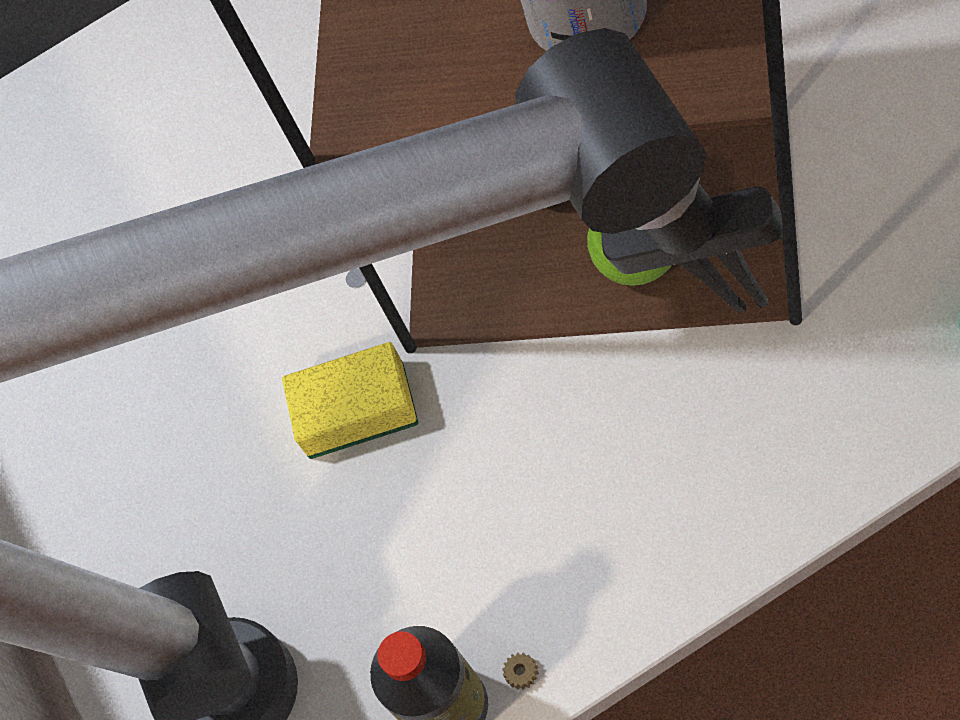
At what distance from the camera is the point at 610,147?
2.702 feet

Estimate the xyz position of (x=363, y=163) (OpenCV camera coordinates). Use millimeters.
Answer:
(-57, -96, 811)

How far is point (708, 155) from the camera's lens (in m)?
1.365

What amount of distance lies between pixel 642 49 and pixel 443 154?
314 mm

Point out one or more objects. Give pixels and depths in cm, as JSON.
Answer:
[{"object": "bottle", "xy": [426, 678], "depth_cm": 110.5}, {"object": "coin", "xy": [355, 278], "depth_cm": 138.9}]

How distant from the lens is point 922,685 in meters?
1.956

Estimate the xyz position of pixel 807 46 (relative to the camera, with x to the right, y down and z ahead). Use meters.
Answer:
(0.277, -0.265, 1.400)

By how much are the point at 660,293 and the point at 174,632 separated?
0.473m

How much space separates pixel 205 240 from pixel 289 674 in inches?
20.88

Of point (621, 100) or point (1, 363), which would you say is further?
point (621, 100)

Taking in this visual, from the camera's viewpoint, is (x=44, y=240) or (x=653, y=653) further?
(x=44, y=240)

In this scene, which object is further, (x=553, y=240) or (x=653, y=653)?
(x=553, y=240)

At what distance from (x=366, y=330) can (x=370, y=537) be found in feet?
0.596

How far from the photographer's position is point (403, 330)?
1.316 metres

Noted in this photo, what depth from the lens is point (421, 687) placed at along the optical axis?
1.105 meters

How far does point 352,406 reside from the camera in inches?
51.00

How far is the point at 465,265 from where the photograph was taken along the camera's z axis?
136.7 cm

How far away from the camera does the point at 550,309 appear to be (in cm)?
133.3
